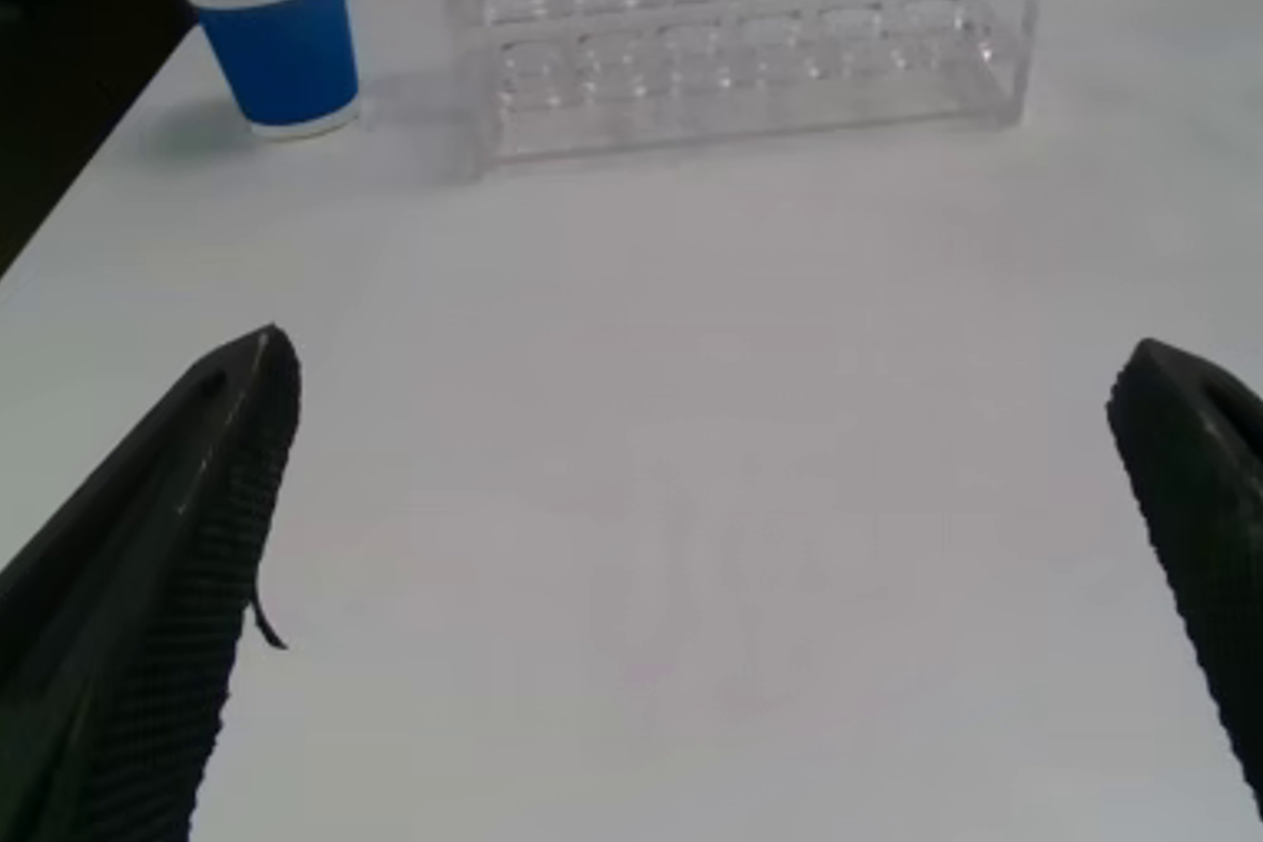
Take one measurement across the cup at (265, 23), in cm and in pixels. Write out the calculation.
True size ≈ 6.2 cm
Edge pixels: (207, 31), (345, 13)
Size in pixels = √((345 - 207)² + (31 - 13)²) = 139 px
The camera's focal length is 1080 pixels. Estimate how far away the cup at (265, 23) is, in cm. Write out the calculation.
Distance from the camera = focal length · true size / size in pixels = 1080 · 6.2 / 139 = 48.2 cm
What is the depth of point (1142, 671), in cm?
25.4
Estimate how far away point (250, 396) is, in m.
0.103
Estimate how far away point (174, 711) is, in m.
0.083
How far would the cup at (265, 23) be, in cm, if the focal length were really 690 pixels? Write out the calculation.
Distance from the camera = focal length · true size / size in pixels = 690 · 6.2 / 139 = 30.8 cm
